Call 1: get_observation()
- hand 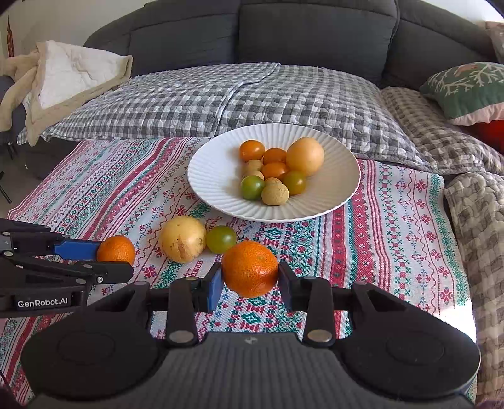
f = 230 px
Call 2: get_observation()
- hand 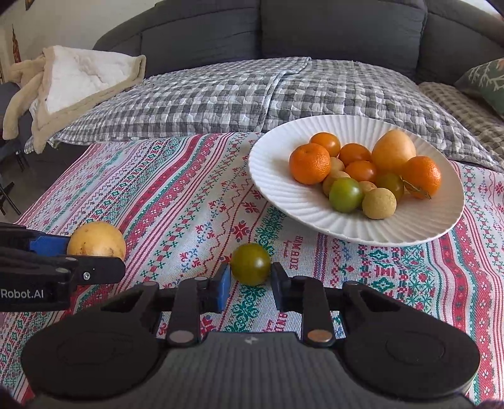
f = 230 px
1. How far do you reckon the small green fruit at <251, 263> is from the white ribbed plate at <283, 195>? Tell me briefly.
Best guess: 6.8 cm.
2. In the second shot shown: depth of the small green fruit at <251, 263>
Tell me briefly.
13.5 cm or so.
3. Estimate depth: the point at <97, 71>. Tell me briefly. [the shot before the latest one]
Roughly 83.6 cm.
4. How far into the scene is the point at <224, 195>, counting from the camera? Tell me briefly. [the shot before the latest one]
Close to 26.1 cm.
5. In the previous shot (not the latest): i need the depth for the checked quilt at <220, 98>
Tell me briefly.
It's 40.9 cm away.
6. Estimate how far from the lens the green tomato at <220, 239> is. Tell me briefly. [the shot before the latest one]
Roughly 22.1 cm from the viewpoint.
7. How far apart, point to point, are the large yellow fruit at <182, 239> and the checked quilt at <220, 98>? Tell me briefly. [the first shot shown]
Roughly 31.6 cm.
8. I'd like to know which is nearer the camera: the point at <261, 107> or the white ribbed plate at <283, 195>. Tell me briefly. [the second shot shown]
I'd say the white ribbed plate at <283, 195>.
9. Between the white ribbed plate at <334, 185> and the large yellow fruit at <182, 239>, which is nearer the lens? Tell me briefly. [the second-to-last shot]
The large yellow fruit is in front.
